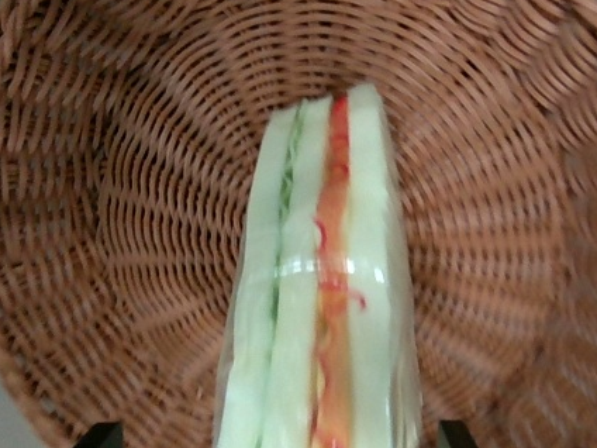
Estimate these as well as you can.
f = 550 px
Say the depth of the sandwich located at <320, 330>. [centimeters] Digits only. 16
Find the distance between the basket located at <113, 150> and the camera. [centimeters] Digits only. 25
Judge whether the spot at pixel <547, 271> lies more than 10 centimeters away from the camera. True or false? True.
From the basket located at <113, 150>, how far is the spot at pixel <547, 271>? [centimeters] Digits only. 20
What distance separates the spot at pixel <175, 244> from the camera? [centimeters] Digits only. 26
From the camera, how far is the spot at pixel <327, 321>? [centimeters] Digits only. 16
